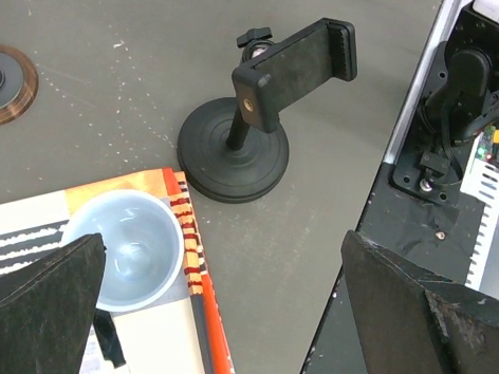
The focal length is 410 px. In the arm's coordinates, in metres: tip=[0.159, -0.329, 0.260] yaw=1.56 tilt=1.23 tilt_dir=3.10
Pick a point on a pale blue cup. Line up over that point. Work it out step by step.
Pale blue cup: pixel (124, 250)
Going straight down, the gripper lands at: (205, 303)
Gap right in the image ~ -0.071 m
Gap up in the image ~ 0.042 m
Image right, in the arm's axes = (cos(yaw), sin(yaw)) = (cos(1.56), sin(1.56)) = (0.011, 1.000)
Image up, in the arm's axes = (-sin(yaw), cos(yaw)) = (-1.000, 0.011)
Move = gap right * image right + gap up * image up = -0.071 * (0.011, 1.000) + 0.042 * (-1.000, 0.011) = (-0.043, -0.071) m
Target = tip + move = (0.159, -0.329) + (-0.043, -0.071) = (0.116, -0.400) m
Distance to move = sqrt((-0.043)**2 + (-0.071)**2) = 0.083 m
Lined up before the move (within 0.02 m)? 0.083 >= 0.02, so no
